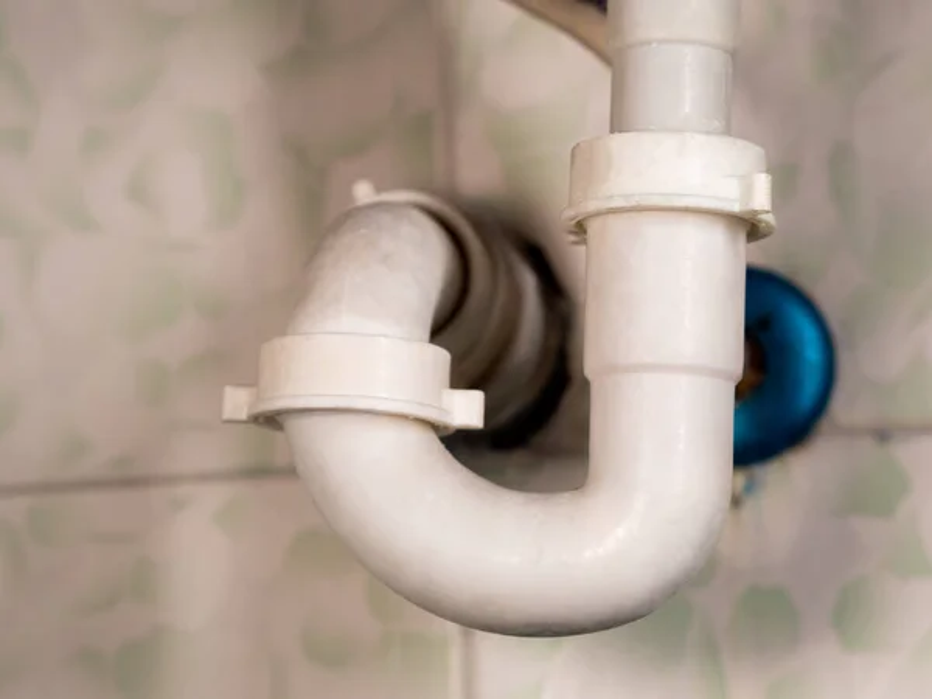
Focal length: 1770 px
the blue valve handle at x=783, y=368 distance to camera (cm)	53.2
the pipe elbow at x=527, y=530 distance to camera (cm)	46.2
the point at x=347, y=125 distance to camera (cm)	61.7
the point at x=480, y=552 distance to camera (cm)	46.0
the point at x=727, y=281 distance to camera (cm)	46.6
